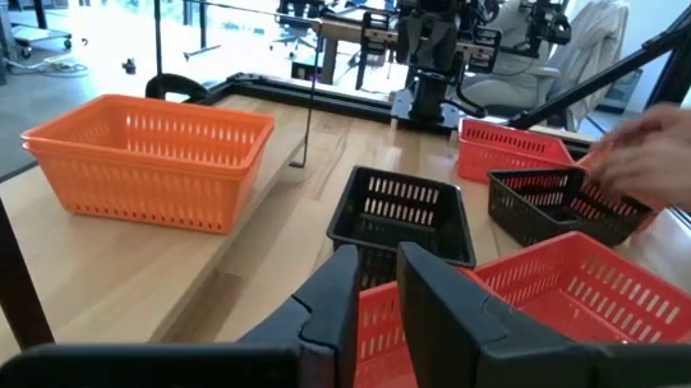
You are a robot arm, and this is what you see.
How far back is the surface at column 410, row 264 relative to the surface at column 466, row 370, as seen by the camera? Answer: Roughly 1.1 inches
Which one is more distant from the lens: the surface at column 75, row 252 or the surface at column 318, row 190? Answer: The surface at column 318, row 190
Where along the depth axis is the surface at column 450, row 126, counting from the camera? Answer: Roughly 29.6 inches
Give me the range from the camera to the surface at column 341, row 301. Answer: Roughly 2.8 inches
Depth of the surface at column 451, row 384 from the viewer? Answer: Roughly 2.8 inches
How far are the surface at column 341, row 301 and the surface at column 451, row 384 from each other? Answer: Roughly 0.9 inches
